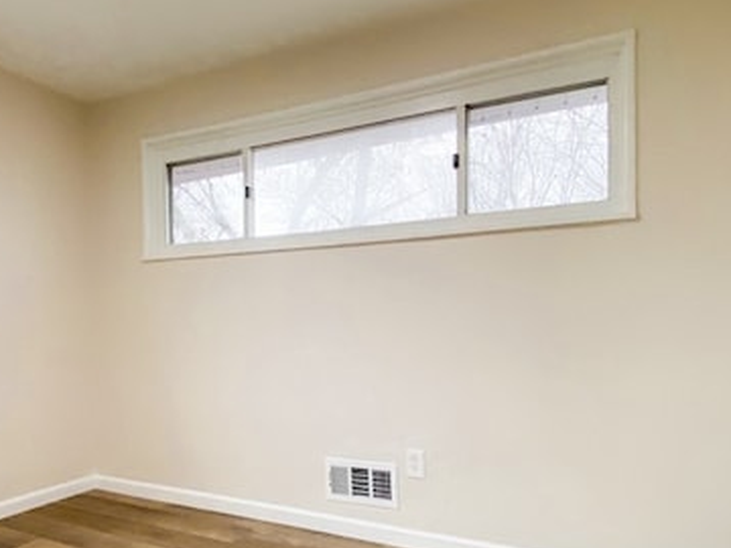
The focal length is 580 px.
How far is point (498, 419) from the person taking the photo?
256cm

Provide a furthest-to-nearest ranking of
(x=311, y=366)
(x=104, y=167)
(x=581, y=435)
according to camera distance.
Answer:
(x=104, y=167) → (x=311, y=366) → (x=581, y=435)

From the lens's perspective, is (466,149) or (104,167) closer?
(466,149)

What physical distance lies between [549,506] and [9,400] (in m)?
2.81

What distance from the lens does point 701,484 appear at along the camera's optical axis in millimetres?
2280

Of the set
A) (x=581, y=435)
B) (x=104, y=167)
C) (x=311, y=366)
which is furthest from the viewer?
(x=104, y=167)

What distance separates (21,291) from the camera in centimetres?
312

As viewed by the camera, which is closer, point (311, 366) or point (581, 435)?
point (581, 435)

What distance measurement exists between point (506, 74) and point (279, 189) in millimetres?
1237

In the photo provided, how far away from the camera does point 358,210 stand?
2.93 meters

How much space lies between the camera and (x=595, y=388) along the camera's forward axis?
243 centimetres

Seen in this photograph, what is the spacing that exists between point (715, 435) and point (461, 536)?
1073mm

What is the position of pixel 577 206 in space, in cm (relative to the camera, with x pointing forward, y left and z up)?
(250, -84, 27)

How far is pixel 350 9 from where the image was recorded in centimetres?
271

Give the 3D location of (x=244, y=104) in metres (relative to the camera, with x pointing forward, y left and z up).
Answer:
(3.15, 0.68, 0.92)

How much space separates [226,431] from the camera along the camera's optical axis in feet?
10.2

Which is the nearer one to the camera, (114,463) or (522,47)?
(522,47)

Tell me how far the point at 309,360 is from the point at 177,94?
1.75 metres

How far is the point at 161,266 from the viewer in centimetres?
335

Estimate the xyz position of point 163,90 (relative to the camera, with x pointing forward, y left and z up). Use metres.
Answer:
(3.38, 1.22, 1.09)

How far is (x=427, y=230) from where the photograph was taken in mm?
2717

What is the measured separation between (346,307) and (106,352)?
5.61ft

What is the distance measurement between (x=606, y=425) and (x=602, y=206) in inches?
34.3
